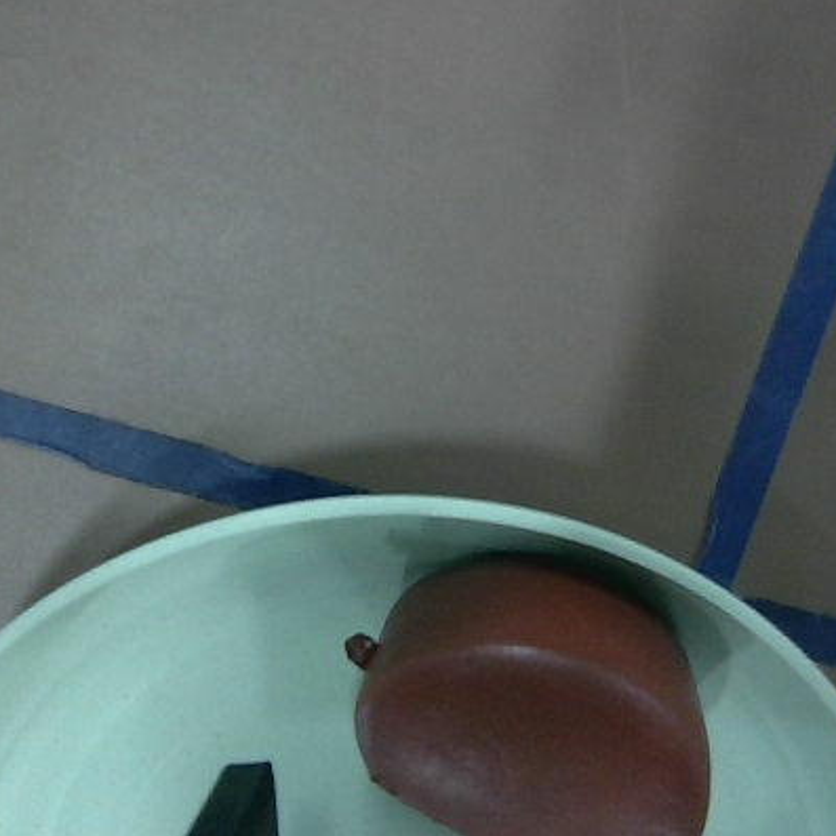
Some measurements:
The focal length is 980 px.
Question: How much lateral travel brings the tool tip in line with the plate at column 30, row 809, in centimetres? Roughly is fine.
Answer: Approximately 10 cm to the left.

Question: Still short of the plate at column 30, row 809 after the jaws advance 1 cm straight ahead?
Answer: yep

